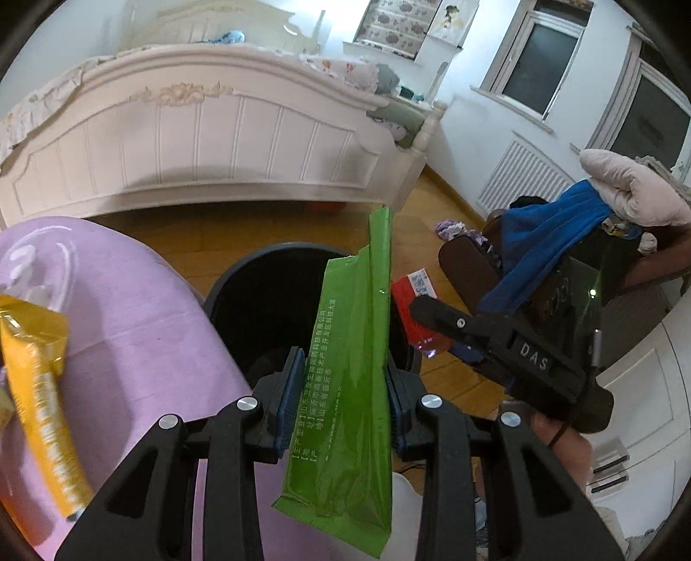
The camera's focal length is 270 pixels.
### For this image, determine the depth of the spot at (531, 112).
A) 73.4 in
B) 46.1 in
B

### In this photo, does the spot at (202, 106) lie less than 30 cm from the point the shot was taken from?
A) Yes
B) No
B

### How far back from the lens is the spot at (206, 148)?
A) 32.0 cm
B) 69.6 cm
B

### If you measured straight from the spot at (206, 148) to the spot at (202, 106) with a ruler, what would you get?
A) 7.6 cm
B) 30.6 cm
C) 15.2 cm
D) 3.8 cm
C

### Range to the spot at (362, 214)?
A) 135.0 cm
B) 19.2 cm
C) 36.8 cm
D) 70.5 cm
A

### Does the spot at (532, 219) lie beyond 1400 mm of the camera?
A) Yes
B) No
B

